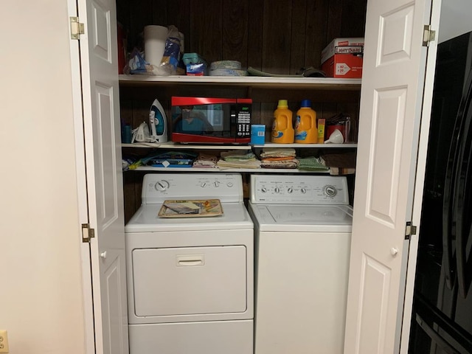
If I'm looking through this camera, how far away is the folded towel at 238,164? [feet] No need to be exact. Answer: 9 ft
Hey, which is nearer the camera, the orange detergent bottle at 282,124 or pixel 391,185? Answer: pixel 391,185
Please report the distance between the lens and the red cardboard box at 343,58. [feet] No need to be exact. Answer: 8 ft
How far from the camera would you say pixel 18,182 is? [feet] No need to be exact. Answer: 7 ft
